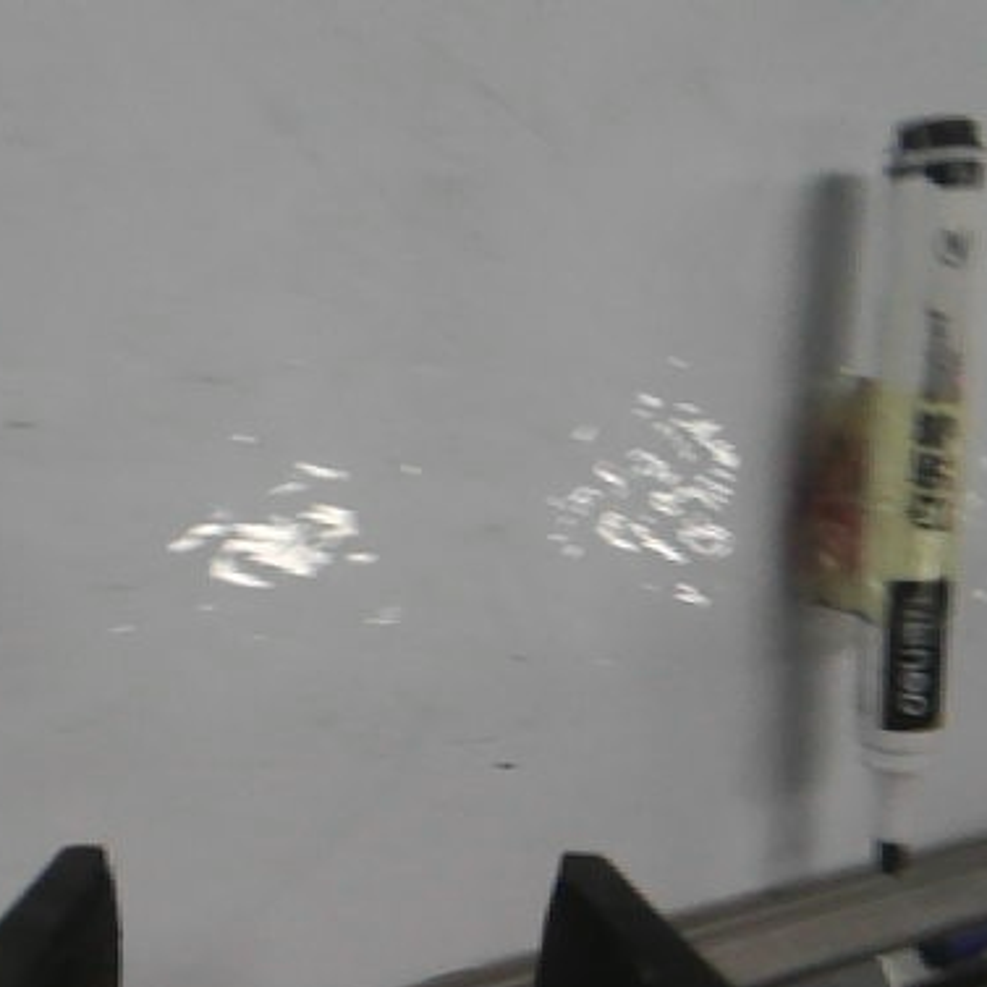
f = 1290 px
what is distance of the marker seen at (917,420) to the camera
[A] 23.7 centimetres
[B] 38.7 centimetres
A
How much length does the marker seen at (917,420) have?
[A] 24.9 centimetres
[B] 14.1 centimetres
B
